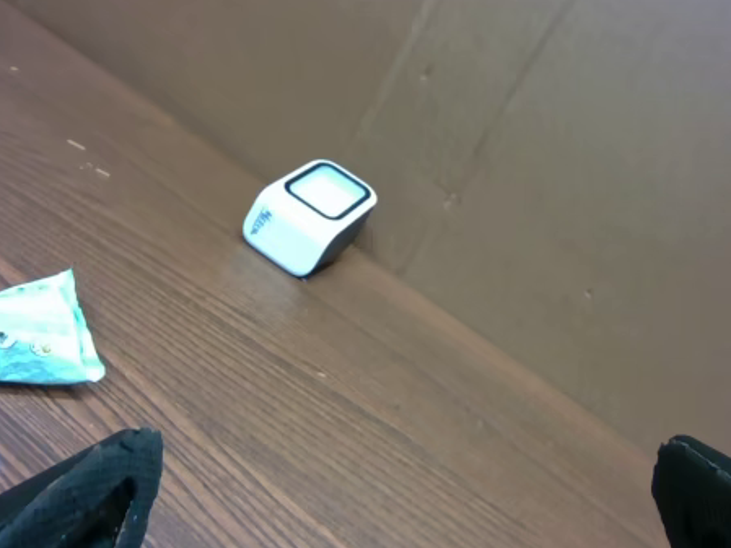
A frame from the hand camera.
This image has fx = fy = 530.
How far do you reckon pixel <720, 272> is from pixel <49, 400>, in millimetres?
601 millimetres
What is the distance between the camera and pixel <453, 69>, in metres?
0.610 metres
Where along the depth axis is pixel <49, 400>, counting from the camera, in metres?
0.305 metres
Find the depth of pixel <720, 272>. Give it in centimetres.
53.2 centimetres
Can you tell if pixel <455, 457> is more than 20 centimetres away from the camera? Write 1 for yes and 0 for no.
1
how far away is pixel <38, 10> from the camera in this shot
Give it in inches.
34.5 inches
